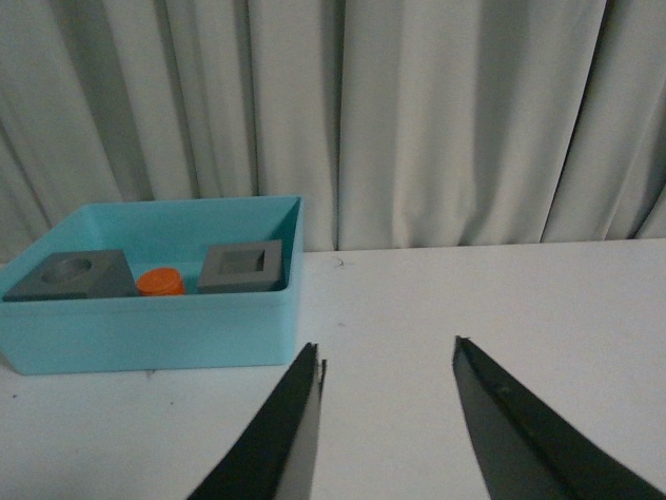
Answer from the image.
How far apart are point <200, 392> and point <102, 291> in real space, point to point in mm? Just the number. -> 164
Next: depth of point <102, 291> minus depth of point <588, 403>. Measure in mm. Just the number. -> 68
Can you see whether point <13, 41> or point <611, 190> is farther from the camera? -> point <611, 190>
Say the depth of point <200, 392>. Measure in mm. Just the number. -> 426
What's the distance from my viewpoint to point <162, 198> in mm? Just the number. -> 601
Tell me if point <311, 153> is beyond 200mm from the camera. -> Yes.
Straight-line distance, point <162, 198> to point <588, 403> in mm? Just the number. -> 576
